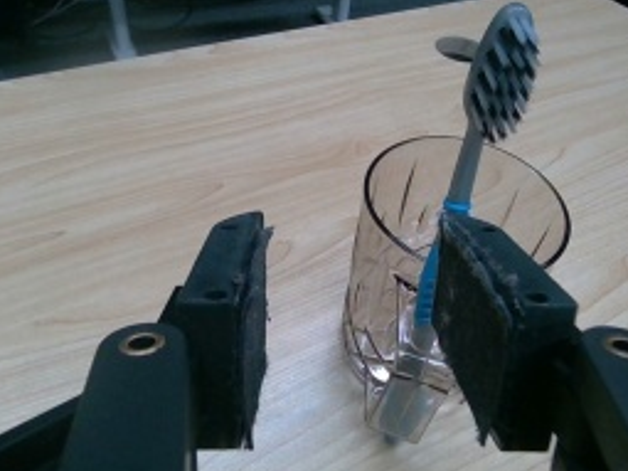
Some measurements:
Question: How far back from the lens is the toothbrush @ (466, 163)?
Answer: The camera is 15.0 centimeters from the toothbrush @ (466, 163).

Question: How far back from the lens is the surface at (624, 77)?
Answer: The camera is 48.9 centimeters from the surface at (624, 77).

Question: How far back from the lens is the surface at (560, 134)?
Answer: The camera is 41.6 centimeters from the surface at (560, 134).

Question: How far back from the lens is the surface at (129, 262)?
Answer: The camera is 29.4 centimeters from the surface at (129, 262).

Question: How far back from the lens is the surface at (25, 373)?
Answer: The camera is 24.4 centimeters from the surface at (25, 373).

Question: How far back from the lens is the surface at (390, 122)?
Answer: The camera is 40.8 centimeters from the surface at (390, 122).

